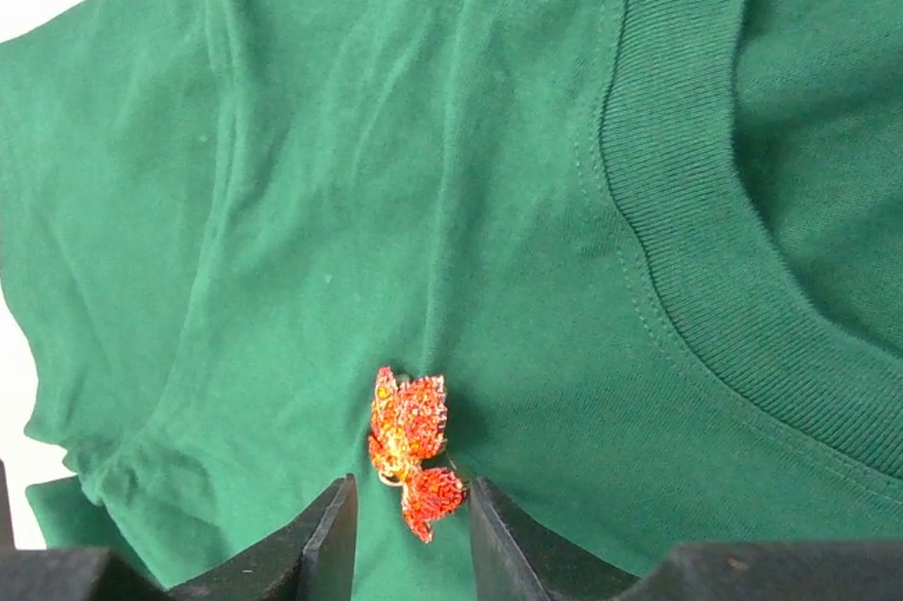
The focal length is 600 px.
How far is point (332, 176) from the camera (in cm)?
17.4
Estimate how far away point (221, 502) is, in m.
0.231
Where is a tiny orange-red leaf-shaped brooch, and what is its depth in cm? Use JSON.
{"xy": [408, 411], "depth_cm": 15.6}
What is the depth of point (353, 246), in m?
0.175
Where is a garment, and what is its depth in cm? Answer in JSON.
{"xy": [620, 207], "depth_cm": 12.4}
